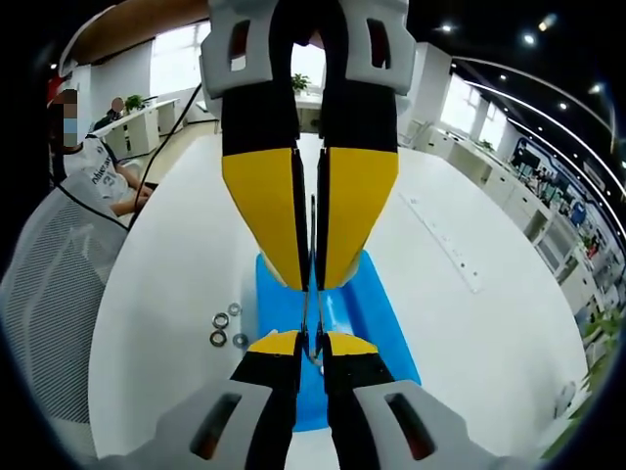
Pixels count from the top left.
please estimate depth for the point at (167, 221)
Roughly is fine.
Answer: Approx. 0.29m
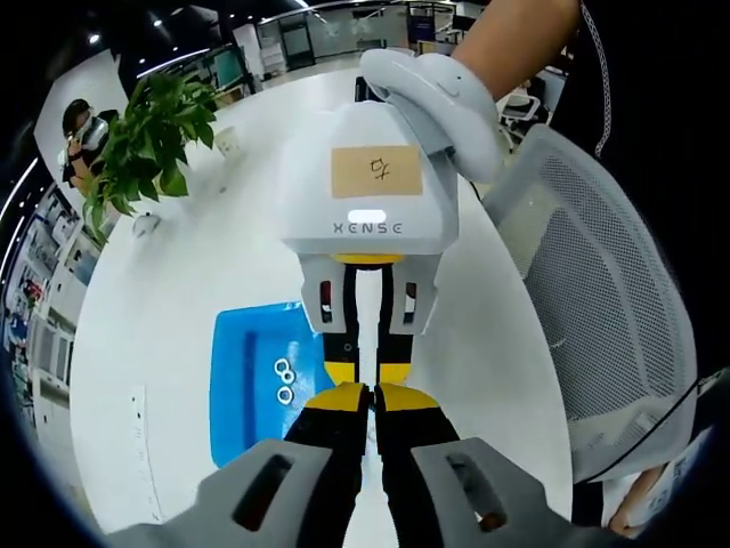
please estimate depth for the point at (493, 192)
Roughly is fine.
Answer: Approx. 0.32m
